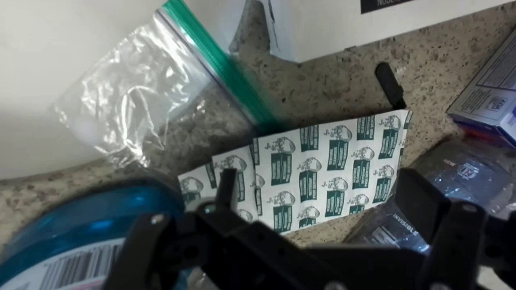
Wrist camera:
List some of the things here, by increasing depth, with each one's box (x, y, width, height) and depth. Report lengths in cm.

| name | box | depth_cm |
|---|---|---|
| blue plastic container | [0, 180, 184, 110] | 15.5 |
| white cardboard box | [260, 0, 250, 62] | 15.6 |
| clear plastic zip bag | [52, 0, 231, 180] | 18.8 |
| white green bandage packet | [178, 163, 40, 42] | 20.8 |
| white green bandage packet | [252, 110, 160, 123] | 23.3 |
| white cardboard box | [447, 30, 69, 117] | 23.4 |
| small black plastic object | [375, 62, 32, 48] | 23.8 |
| clear plastic package | [344, 139, 170, 114] | 23.8 |

